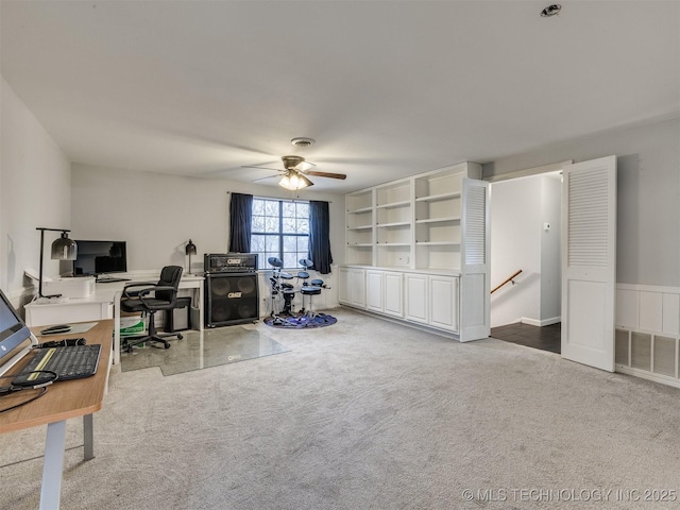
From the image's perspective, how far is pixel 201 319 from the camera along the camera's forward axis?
15.4 feet

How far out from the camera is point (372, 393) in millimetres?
2762

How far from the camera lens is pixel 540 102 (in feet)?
8.50

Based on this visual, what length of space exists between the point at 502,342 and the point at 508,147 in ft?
7.98

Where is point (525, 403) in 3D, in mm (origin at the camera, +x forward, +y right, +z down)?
(2594, 1443, 1154)

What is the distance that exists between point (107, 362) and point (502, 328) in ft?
17.0

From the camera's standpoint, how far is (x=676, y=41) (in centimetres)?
184

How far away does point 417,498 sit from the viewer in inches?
63.3

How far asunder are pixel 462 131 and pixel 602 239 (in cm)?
176

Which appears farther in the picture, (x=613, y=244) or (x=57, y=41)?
(x=613, y=244)

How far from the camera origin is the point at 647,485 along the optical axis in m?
1.71

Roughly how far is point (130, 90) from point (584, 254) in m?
4.34

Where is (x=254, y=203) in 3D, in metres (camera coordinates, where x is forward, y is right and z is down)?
(5.93, -1.52, -0.92)

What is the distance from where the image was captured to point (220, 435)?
2152mm

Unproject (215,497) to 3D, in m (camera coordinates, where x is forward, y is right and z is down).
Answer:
(1.61, -0.60, 1.17)

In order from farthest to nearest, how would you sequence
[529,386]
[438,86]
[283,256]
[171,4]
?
[283,256]
[529,386]
[438,86]
[171,4]

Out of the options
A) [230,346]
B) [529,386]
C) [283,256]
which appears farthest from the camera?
[283,256]

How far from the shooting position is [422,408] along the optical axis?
2502 mm

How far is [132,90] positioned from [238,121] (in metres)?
0.81

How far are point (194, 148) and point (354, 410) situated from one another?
3183 millimetres

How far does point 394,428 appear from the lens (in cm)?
223

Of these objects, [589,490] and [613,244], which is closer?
[589,490]
